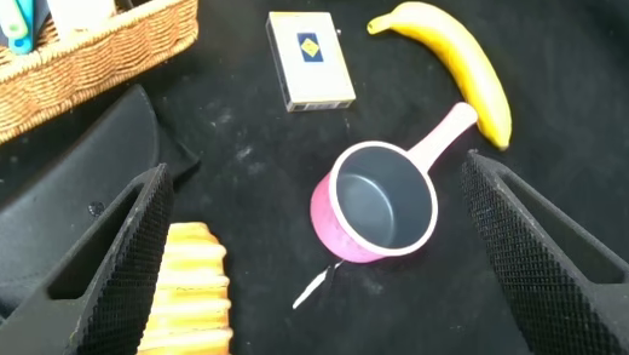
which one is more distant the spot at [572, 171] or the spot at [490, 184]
spot at [572, 171]

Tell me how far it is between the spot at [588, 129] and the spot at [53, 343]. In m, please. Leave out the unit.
0.555

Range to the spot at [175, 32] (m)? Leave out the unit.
0.308

